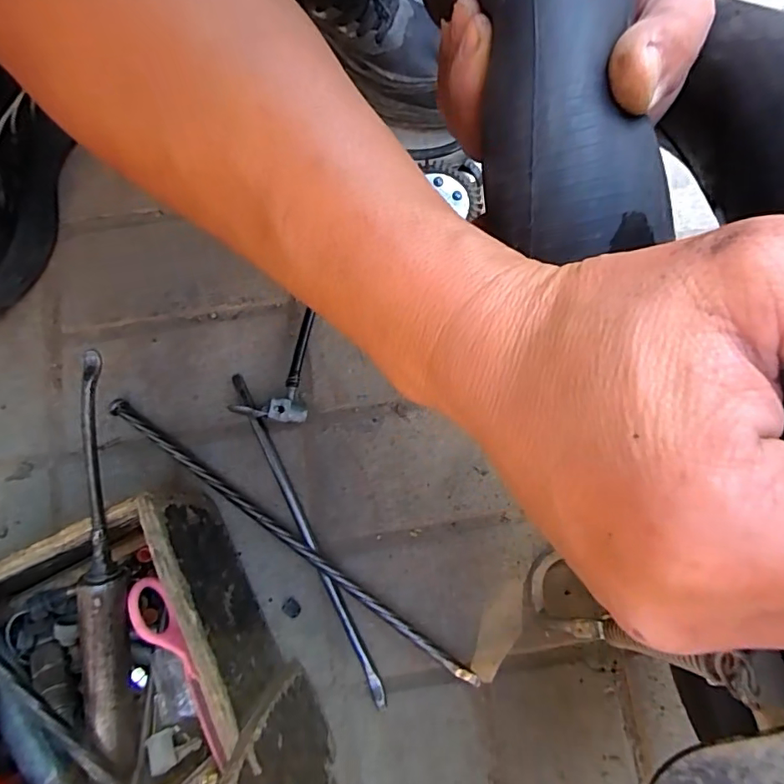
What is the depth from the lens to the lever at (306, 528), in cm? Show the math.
Edge pixels: (235, 374), (384, 705)
Physical size parallel to the image plane ≈ 27.3 cm
Size in pixels = √((384 - 235)² + (705 - 374)²) = 363 px
Focal length ≈ 510 px
Distance from the camera = focal length × physical size / size in pixels = 510 × 27.3 / 363 = 38.4 cm
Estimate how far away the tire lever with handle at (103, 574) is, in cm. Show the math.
Edge pixels: (92, 349), (116, 773)
Physical size parallel to the image plane ≈ 24.8 cm
Size in pixels = √((116 - 92)² + (773 - 349)²) = 425 px
Distance from the camera = focal length × physical size / size in pixels = 510 × 24.8 / 425 = 29.8 cm
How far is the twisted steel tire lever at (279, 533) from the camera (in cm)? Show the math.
Edge pixels: (113, 403), (479, 684)
Physical size parallel to the image plane ≈ 34.7 cm
Size in pixels = √((479 - 113)² + (684 - 403)²) = 461 px
Distance from the camera = focal length × physical size / size in pixels = 510 × 34.7 / 461 = 38.4 cm
